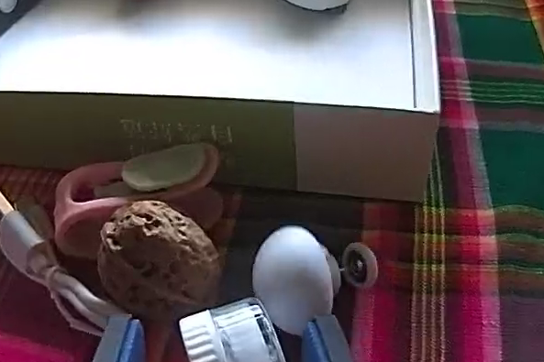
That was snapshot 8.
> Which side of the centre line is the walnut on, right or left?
left
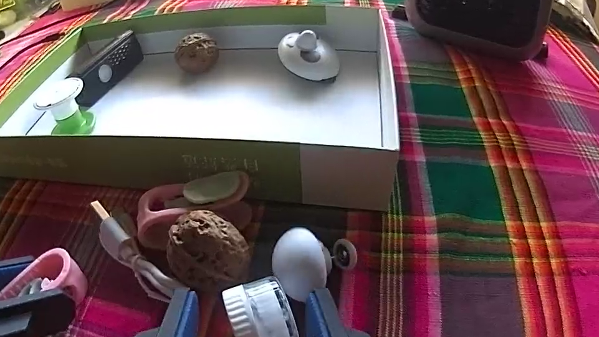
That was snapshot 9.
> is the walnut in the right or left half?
left
